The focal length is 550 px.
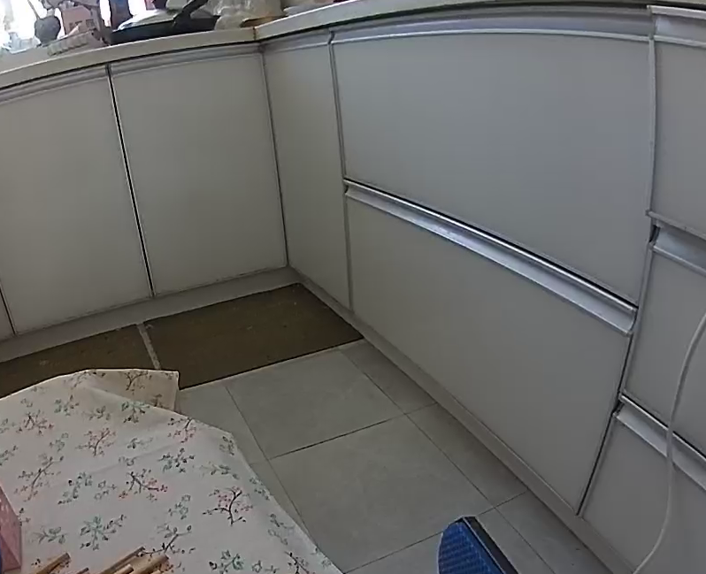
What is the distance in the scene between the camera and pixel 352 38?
964mm

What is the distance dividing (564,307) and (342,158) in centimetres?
61.3

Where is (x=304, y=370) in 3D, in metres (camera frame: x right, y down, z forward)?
(-0.109, 0.189, 1.228)

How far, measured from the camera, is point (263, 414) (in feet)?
3.527

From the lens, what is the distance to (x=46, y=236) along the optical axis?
1220 mm

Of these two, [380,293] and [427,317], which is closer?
[427,317]

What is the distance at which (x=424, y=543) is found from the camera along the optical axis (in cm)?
76.5

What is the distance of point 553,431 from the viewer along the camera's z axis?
28.89 inches

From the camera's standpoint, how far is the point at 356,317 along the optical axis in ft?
4.417

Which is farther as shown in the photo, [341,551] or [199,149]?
[199,149]

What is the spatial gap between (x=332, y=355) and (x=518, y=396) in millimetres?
575

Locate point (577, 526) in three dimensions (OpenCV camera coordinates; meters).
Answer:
(0.370, 0.346, 0.742)

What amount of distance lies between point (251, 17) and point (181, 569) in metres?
1.582

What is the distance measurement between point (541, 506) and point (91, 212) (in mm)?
1208

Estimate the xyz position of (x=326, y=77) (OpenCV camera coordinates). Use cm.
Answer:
(-3.8, -44.4, 109.9)

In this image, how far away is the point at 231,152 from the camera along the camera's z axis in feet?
4.582

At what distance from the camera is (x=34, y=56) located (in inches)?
58.43

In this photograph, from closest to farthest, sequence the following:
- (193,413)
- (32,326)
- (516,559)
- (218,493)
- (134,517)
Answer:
(134,517) → (218,493) → (516,559) → (193,413) → (32,326)

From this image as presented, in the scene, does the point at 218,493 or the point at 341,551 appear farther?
the point at 341,551

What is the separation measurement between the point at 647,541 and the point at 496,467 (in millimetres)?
372

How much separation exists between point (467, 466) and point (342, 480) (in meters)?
0.228

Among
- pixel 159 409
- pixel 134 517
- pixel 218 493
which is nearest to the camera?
pixel 134 517

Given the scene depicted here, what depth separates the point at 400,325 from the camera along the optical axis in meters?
1.093
